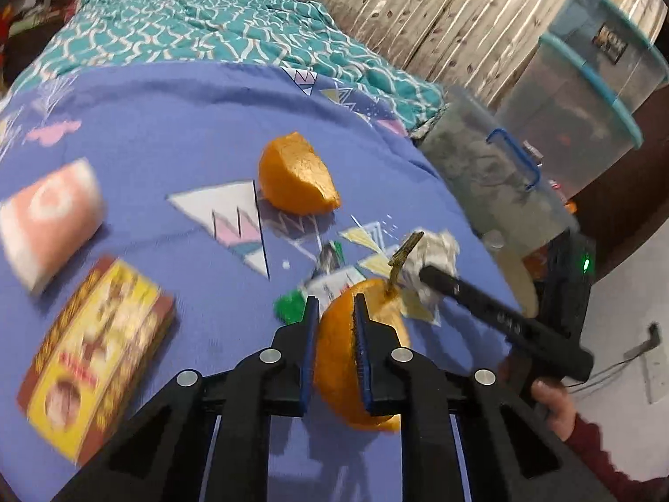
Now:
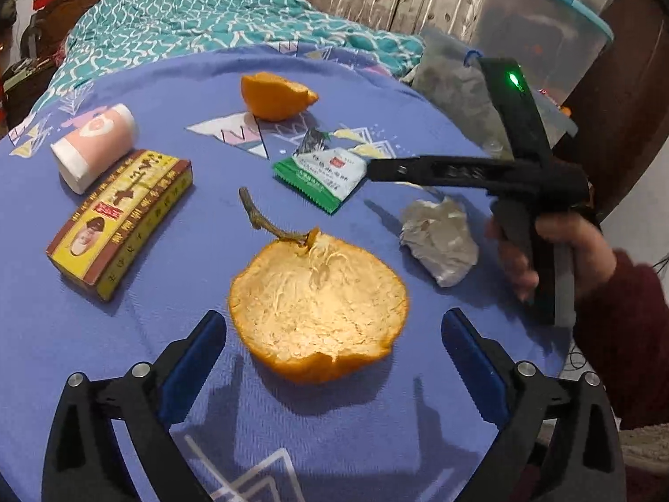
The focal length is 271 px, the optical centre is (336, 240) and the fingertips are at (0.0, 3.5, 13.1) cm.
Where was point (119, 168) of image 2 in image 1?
[82, 283]
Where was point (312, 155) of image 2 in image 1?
[323, 284]
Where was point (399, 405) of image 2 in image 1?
out of view
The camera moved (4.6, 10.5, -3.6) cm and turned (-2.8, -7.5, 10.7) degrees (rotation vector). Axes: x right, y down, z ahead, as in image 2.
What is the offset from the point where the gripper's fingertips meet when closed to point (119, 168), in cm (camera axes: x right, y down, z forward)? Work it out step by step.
Same point in image 1: (82, 283)
Lens distortion: too large to triangulate
Estimated depth ≈ 15.8 cm
Right of the camera ≈ -17.2 cm
Down from the camera ≈ -5.7 cm
From the fingertips = (right, down, depth) - fingertips = (-17.2, -5.7, 15.8) - (0.0, 3.5, 13.1) = (-17.2, -9.2, 2.7) cm
Would closing now pinch that exact spot? no
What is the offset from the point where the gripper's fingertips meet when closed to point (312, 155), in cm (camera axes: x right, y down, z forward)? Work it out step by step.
Same point in image 1: (323, 284)
Lens distortion: small
Without the rotation = (323, 284) rotated by (2.8, 7.5, -10.7) degrees = (365, 269)
Parallax in y = 269 - 155 = 114 px
Pixels from centre = 269 - 240 = 29 px
Depth = (focal length * move down - pixels from centre * move ahead) / parallax = (271 * 10.5 - 29 * (-3.6)) / 114 = (2845.5 - (-104.4)) / 114 = 2949.9 / 114 = 25.9 cm
Right of the camera ≈ -2.3 cm
Down from the camera ≈ -8.4 cm
From the fingertips = (right, down, depth) - fingertips = (-2.3, -8.4, 25.9) - (0.0, 3.5, 13.1) = (-2.3, -11.9, 12.8) cm
Would closing now pinch that exact spot? no
